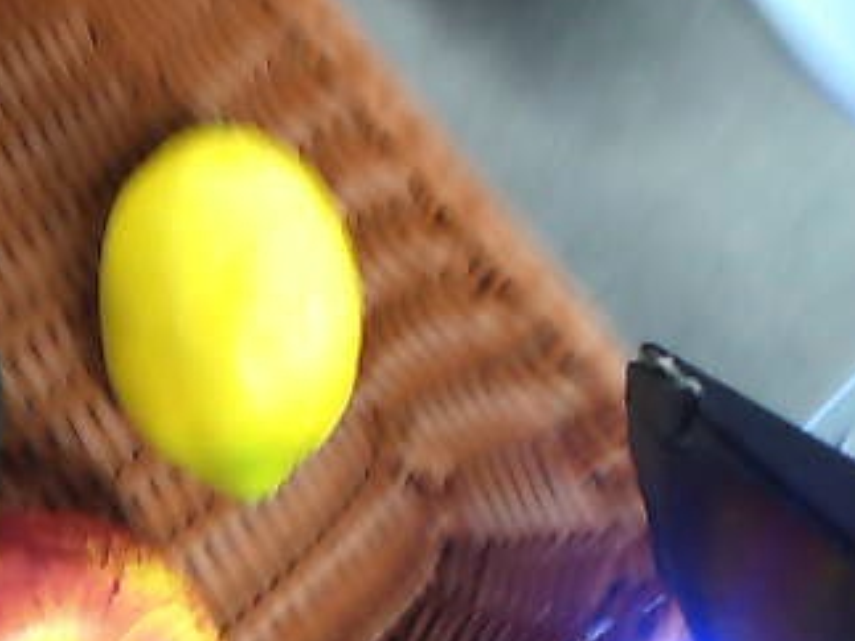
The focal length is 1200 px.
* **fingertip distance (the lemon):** 111 mm
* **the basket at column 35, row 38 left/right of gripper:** Left
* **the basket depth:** 312 mm
